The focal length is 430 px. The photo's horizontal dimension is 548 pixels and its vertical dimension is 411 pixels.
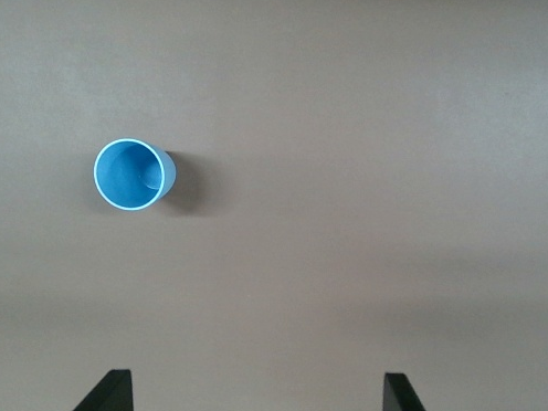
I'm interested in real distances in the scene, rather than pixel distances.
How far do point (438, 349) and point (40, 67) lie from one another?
2.152 feet

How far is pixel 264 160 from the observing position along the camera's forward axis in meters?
0.570

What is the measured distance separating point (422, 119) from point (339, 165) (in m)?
0.123

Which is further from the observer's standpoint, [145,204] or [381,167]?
[381,167]

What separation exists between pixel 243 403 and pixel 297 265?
22.0cm

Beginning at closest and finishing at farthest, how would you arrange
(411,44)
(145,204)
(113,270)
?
(145,204) → (411,44) → (113,270)

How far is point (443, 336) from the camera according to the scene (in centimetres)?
58.7

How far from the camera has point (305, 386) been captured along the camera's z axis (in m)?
0.601

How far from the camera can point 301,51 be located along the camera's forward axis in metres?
0.554

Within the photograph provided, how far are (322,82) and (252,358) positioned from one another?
0.390 m

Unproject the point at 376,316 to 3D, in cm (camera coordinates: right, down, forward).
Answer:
(14.3, 15.6, 58.7)

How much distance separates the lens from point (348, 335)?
59.1 centimetres

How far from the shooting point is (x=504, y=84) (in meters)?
0.551

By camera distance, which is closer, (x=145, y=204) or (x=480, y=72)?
(x=145, y=204)

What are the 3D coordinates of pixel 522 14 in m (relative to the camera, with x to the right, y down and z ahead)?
(0.317, -0.243, 0.541)

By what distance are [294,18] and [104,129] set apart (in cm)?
28.5

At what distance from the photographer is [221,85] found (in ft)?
1.842

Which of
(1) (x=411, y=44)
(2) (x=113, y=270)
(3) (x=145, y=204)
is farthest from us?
(2) (x=113, y=270)

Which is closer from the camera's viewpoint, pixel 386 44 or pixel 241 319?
pixel 386 44

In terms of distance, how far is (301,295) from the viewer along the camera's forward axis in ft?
1.928

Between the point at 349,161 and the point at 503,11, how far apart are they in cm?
27.1

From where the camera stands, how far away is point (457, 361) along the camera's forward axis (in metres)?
0.591

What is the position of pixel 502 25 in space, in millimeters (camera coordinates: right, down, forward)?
(292, -230, 544)
